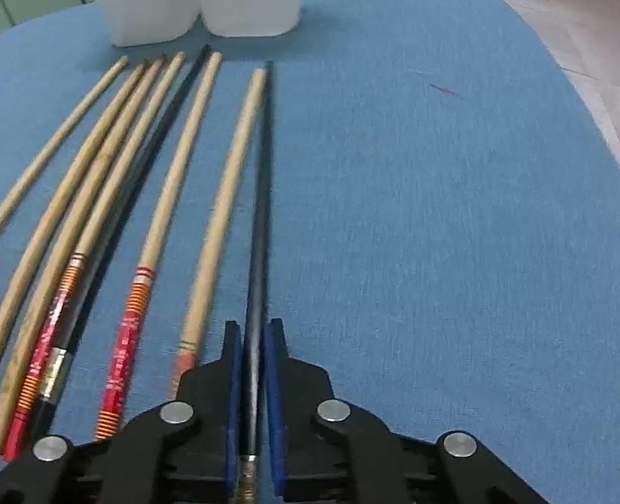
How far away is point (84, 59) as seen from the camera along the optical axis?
0.802ft

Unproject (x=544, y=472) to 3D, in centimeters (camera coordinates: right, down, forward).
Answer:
(7.5, 6.8, 9.9)

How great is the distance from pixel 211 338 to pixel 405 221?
0.268 feet

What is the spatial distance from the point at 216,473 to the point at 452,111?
0.184 metres

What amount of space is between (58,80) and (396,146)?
235mm

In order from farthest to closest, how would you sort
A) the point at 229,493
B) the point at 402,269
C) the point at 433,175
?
the point at 433,175 → the point at 402,269 → the point at 229,493

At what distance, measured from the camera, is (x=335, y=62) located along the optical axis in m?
0.213

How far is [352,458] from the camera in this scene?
0.225 feet

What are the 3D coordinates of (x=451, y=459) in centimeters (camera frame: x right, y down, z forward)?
(2.8, 3.9, 6.7)

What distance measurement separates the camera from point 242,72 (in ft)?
0.694

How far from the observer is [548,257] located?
13.9cm

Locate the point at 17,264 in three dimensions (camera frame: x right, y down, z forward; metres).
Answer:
(-0.128, 0.007, 0.148)

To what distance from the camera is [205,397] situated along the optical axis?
8.6cm

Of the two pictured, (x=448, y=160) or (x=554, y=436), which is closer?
(x=554, y=436)

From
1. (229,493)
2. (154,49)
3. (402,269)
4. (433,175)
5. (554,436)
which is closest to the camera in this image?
(229,493)

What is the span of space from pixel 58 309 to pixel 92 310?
0.045 ft

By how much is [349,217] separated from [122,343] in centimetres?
9.3

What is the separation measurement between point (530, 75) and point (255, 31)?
0.572 ft

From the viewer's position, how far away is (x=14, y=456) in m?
0.100

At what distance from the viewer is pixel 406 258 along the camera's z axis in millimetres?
143

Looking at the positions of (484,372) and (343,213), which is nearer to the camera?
(484,372)

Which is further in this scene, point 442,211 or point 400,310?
point 442,211

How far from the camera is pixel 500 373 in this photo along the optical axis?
0.118 meters
